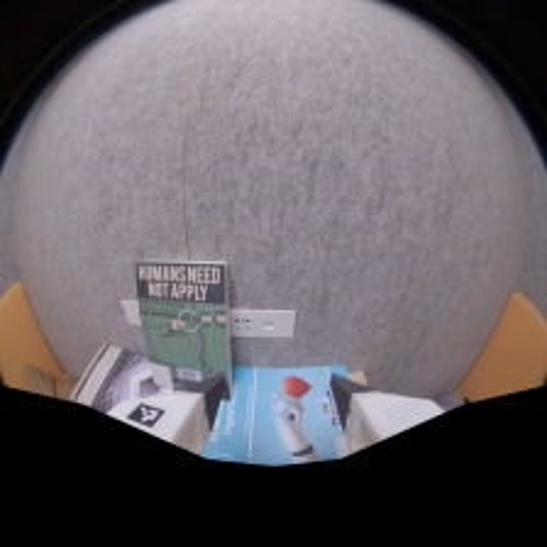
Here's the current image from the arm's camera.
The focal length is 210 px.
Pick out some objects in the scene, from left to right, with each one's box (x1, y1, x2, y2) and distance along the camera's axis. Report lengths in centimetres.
- white power outlet: [122, 300, 142, 325]; 31.1 cm
- green book: [137, 261, 232, 393]; 26.4 cm
- blue book: [203, 364, 349, 466]; 26.1 cm
- white power outlet: [230, 308, 295, 337]; 30.8 cm

